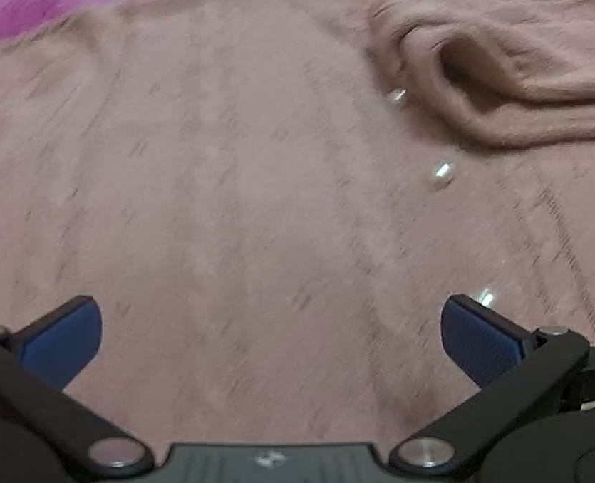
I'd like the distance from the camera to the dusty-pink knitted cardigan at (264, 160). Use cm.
Roughly 24.7 cm from the viewpoint.
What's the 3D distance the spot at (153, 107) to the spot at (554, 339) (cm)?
About 24.6 cm.
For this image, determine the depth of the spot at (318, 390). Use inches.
The depth is 7.2 in.
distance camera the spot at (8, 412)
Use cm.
Its depth is about 7.1 cm.
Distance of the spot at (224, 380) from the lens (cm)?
It's about 18.6 cm away.
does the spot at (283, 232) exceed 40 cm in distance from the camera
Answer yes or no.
no
